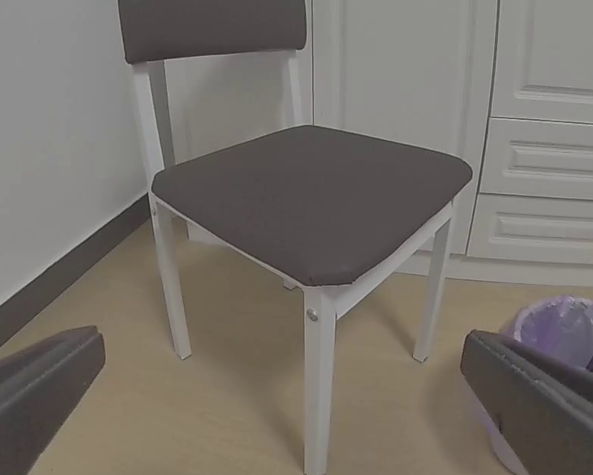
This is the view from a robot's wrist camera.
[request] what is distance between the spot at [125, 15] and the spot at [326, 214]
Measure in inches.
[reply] 15.4 in
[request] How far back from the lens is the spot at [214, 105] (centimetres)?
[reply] 93.2 cm
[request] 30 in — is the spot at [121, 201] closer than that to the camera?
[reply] No
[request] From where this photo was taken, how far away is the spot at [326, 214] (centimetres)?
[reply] 45.9 cm
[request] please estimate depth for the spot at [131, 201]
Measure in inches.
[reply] 47.5 in
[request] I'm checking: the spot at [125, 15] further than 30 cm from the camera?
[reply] Yes
